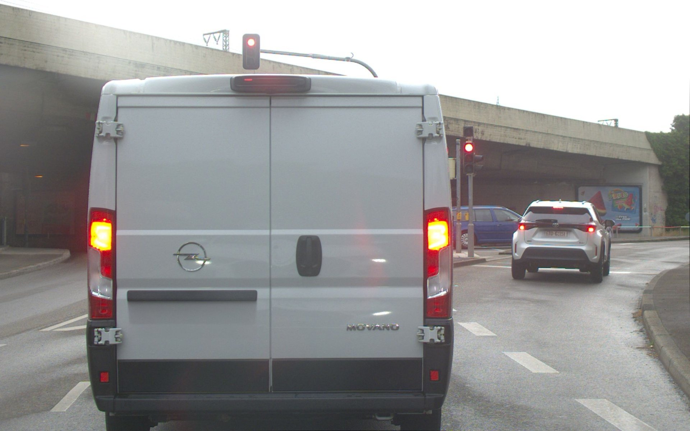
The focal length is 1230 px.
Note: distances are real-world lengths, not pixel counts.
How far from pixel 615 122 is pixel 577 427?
5986 centimetres

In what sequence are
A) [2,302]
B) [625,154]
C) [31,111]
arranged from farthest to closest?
1. [625,154]
2. [31,111]
3. [2,302]

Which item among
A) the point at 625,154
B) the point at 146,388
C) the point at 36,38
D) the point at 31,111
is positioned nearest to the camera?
the point at 146,388

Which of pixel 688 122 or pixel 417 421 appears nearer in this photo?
pixel 417 421

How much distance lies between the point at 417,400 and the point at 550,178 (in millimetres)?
66595

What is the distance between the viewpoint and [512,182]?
72.2 m

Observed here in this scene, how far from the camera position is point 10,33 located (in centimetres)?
3610

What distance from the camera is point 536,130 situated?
59.9m

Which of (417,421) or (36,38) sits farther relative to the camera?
(36,38)

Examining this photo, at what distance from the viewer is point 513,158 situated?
2492 inches

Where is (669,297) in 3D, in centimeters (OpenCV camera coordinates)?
(489, 129, 1843)

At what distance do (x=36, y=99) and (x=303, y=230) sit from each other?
115 feet

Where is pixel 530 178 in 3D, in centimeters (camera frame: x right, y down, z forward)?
(1104, -192, 7216)

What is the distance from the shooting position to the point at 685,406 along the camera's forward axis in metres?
9.45

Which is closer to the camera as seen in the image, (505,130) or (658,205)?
(505,130)

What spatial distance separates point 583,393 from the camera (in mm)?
9879

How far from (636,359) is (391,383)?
6319mm

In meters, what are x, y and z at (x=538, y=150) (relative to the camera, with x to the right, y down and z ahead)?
(10.14, -3.13, 63.79)

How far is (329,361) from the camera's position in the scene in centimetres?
673

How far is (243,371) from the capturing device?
664cm

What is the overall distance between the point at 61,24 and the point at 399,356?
108ft

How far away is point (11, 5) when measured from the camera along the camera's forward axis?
36.2m

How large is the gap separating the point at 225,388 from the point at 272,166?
122 cm
